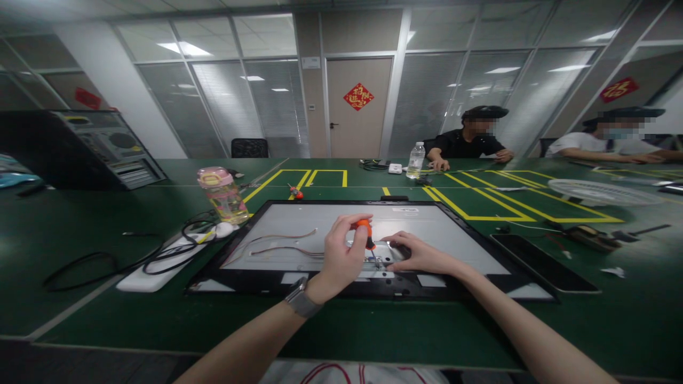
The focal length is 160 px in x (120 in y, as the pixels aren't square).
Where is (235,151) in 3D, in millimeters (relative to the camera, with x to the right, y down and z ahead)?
(-1214, -538, 1955)

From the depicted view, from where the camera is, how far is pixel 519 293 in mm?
270

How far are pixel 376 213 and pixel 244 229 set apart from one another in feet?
1.279

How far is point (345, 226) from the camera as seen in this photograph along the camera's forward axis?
23.6 cm

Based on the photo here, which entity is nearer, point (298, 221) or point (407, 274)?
point (407, 274)

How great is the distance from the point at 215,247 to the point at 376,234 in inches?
15.53

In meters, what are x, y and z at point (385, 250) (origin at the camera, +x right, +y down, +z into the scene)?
(0.102, 0.182, 0.346)

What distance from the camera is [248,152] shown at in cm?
196.0

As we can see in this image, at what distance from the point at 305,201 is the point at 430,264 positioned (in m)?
0.435

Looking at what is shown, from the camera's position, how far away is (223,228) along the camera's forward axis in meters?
0.440

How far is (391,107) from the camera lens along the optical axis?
2.692 m

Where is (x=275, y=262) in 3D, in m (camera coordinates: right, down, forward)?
(-0.127, 0.214, 0.340)

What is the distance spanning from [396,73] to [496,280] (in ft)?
10.481

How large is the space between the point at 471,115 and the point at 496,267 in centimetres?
154.0

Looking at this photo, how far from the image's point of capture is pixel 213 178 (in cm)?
38.2

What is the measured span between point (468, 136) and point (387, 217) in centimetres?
147.9

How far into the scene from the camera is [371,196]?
0.628 metres

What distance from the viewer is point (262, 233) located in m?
0.430

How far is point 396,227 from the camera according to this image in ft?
1.493
